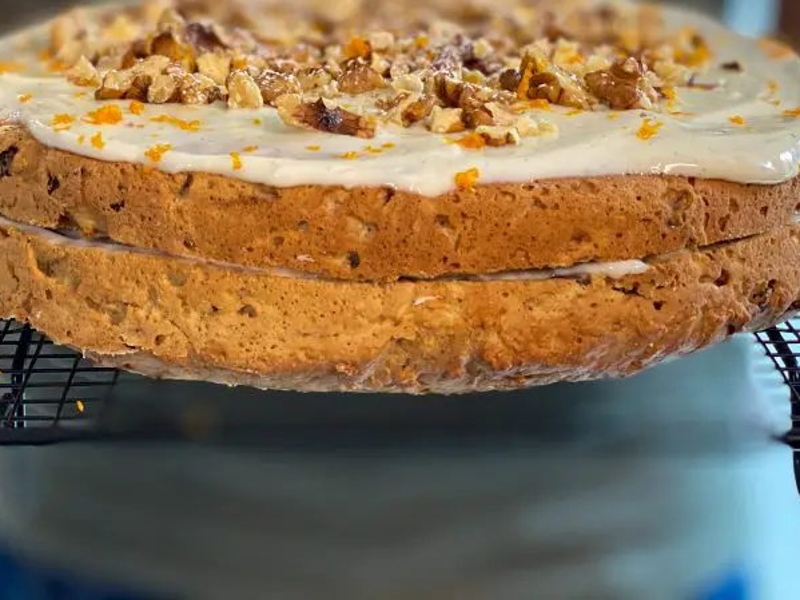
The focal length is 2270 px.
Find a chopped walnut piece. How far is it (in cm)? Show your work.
Location: (323, 118)
Edge pixels: (277, 104), (374, 130)
Size in pixels = sqrt((374 - 277)**2 + (130 - 104)**2) = 100 px
True size ~ 2.5 cm
Distance = focal length * true size / size in pixels = 2270 * 2.5 / 100 = 56.8 cm
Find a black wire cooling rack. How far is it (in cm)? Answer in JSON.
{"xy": [63, 393], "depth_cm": 55.3}
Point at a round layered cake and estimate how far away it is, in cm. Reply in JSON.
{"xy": [389, 181], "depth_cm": 52.4}
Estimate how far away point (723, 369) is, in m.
0.77
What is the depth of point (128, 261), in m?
0.54
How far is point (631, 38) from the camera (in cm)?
63.1
